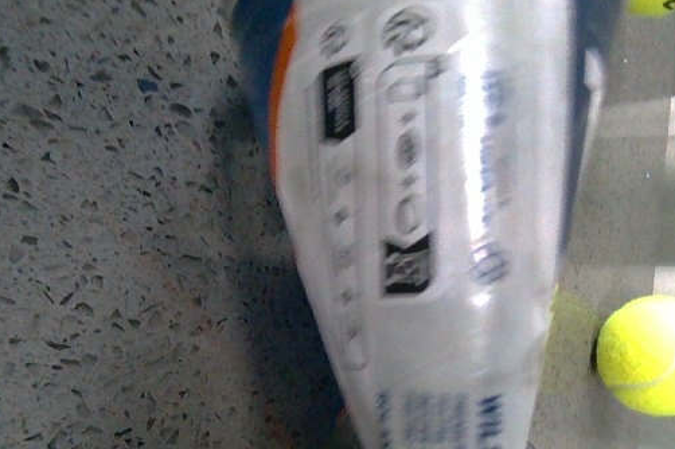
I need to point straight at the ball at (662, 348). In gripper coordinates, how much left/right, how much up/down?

5.8 in right / 3.7 in down

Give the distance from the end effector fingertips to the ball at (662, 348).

9.1 in

